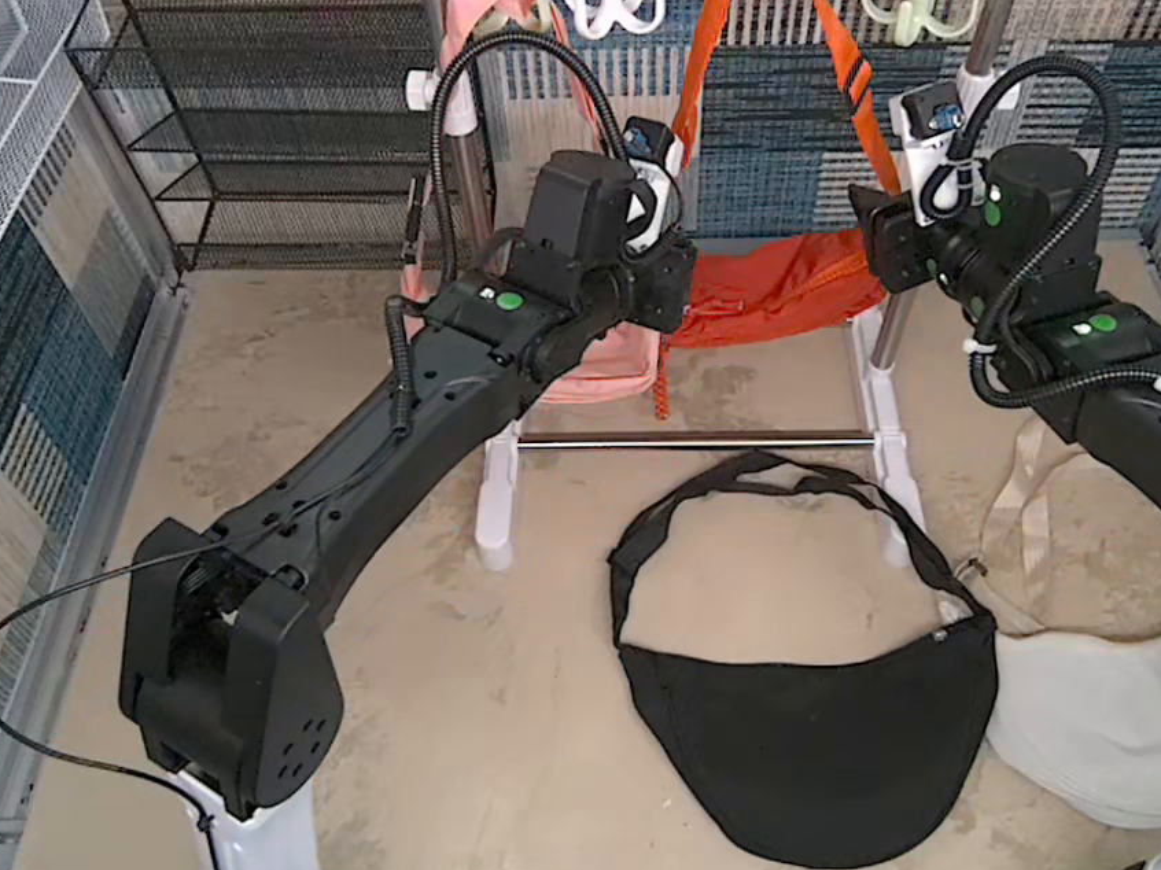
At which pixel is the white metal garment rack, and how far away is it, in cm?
(501, 446), 100.9 cm
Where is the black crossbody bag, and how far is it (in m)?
(828, 762), 0.829 m
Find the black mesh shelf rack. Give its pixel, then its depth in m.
(292, 87), 1.093 m
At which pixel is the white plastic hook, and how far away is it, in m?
(594, 22), 0.729 m
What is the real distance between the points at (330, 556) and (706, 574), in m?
0.53
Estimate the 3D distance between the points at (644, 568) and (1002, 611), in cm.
31.9
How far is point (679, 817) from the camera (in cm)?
83.2
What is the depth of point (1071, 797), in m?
0.82
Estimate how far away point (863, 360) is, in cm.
106.8
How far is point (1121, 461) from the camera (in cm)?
58.5
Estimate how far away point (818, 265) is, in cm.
94.4
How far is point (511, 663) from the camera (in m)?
0.92
